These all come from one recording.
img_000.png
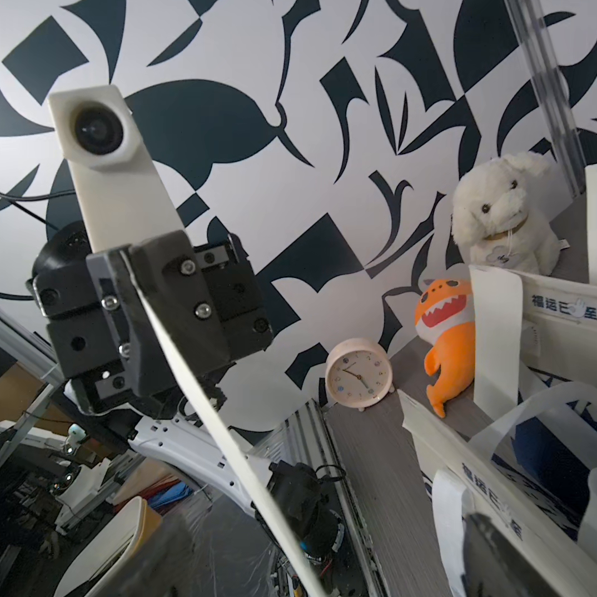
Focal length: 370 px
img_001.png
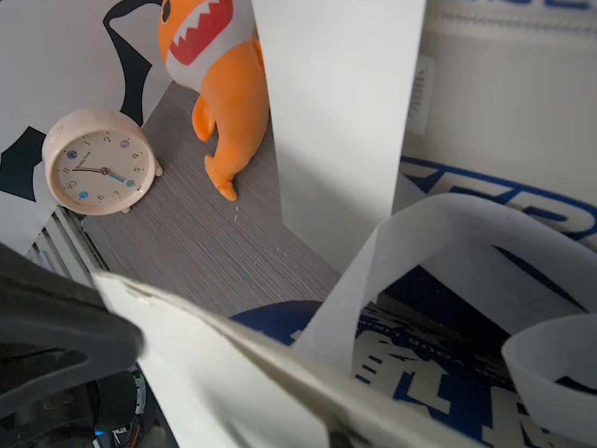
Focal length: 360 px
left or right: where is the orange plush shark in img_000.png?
right
